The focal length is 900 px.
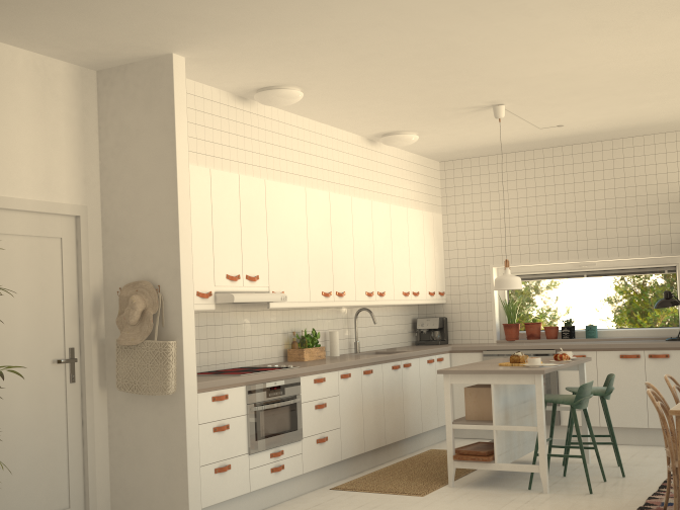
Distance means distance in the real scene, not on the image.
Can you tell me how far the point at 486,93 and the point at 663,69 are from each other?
3.98ft

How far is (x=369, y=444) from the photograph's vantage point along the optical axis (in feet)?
24.2

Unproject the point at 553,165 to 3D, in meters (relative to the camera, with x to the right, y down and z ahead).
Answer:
(2.15, -0.90, 9.26)

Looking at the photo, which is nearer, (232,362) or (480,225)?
(232,362)

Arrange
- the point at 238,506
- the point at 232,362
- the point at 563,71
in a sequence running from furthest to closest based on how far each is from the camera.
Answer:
1. the point at 232,362
2. the point at 563,71
3. the point at 238,506

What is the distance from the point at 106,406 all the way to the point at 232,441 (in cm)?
82

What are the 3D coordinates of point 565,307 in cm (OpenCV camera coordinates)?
(229, 54, 932)

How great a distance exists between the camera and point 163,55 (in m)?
5.35

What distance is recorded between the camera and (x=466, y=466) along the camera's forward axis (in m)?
6.59

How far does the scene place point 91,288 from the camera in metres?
5.42

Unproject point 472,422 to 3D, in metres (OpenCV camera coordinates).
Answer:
(0.96, 1.22, 6.59)

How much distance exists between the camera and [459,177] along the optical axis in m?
9.72

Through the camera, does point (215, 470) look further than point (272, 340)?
No

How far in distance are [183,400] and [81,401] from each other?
66 cm

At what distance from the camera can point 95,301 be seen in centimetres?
544

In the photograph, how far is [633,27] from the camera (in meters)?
5.36

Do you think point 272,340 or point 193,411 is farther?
point 272,340

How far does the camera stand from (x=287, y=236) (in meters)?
6.88

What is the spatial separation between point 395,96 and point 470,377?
84.4 inches

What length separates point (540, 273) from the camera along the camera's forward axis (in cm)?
945

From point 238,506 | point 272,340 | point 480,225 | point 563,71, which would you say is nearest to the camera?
point 238,506

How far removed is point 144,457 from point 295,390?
1.39 meters

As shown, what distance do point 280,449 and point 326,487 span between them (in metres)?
0.79
